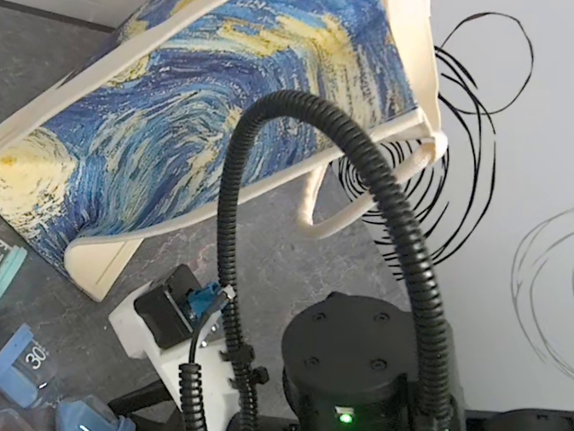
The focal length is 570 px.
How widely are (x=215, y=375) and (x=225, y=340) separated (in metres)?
0.019

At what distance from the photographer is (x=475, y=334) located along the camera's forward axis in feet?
2.719

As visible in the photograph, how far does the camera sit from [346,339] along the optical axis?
26.6 centimetres

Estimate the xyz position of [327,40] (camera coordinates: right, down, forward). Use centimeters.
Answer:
(1.9, -9.7, 35.8)

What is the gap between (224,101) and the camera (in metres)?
0.389

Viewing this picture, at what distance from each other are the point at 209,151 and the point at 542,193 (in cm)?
52.2

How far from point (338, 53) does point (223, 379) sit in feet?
0.611

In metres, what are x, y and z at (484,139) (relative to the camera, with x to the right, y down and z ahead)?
(0.235, -0.090, 0.821)

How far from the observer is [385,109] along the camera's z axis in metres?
0.333

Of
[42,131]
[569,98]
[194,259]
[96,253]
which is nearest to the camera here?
[42,131]

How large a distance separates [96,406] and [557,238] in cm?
60.2

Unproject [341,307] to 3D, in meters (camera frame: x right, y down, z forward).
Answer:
(0.022, 0.040, 0.282)

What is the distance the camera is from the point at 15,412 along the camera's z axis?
1.116 ft

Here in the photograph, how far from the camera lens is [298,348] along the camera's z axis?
0.871ft

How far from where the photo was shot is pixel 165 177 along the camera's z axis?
0.407m

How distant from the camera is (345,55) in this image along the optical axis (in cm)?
34.9

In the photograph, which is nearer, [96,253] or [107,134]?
[107,134]

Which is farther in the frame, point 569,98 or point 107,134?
point 569,98

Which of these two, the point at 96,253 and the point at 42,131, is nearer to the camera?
the point at 42,131

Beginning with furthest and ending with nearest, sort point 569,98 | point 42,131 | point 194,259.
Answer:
point 569,98
point 194,259
point 42,131

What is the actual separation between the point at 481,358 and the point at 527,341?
58 mm

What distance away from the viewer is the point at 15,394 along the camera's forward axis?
320 mm

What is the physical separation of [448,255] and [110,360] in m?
0.548
